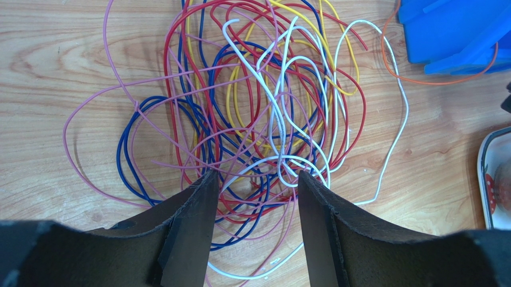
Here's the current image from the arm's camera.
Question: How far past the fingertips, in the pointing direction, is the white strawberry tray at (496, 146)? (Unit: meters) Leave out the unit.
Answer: 0.122

